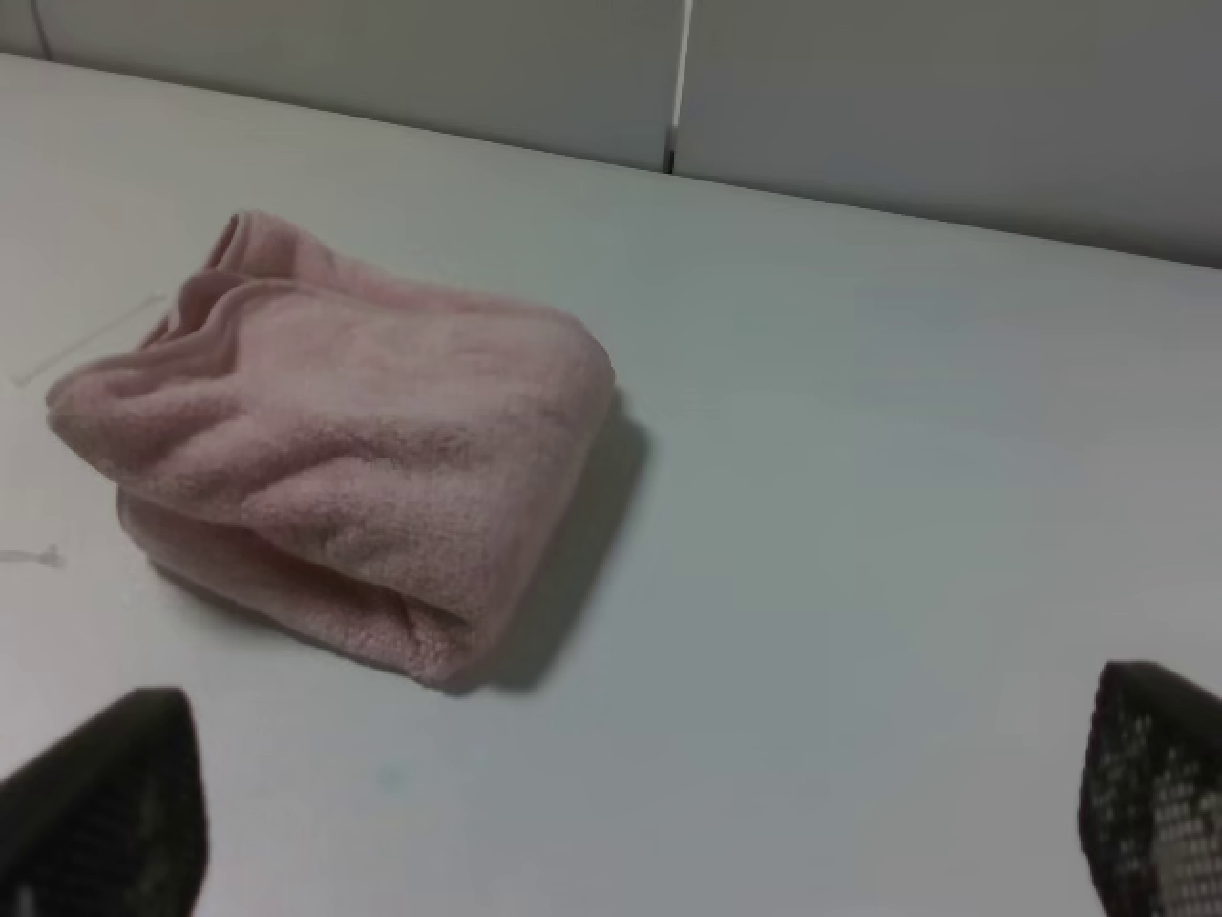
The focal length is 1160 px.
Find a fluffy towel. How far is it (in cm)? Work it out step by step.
Pixel: (340, 444)
Edge pixels: (138, 349), (554, 526)
Size in the image = sqrt((554 - 138)**2 + (526 - 349)**2) = 452 px
True size ~ 16.7 cm
Depth = focal length * true size / size in the image = 1160 * 16.7 / 452 = 42.9 cm
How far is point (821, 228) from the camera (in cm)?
66.3
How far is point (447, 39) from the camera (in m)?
0.687
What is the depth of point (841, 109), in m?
0.672
